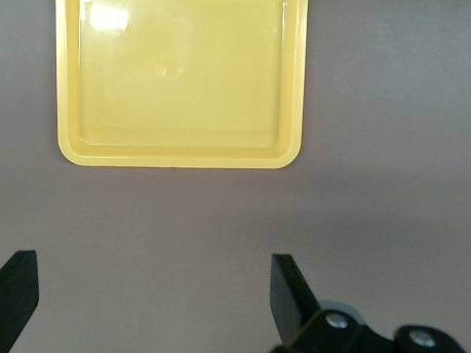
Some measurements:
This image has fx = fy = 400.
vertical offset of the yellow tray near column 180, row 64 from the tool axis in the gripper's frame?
88 mm up
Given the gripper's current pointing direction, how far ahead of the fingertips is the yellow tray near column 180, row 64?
~410 mm
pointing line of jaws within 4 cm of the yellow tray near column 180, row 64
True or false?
false
